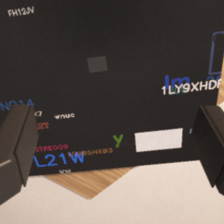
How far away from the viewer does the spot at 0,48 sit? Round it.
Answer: ~17 centimeters
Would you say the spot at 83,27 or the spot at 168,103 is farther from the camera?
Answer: the spot at 168,103
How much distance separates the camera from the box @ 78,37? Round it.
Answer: ~17 centimeters
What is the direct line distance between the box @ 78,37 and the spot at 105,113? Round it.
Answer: ~7 centimeters
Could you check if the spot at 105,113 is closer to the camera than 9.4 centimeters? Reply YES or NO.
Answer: NO
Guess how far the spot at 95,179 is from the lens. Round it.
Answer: ~32 centimeters
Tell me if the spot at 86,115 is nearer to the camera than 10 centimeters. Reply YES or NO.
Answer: NO
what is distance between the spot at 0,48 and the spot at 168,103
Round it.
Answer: ~13 centimeters
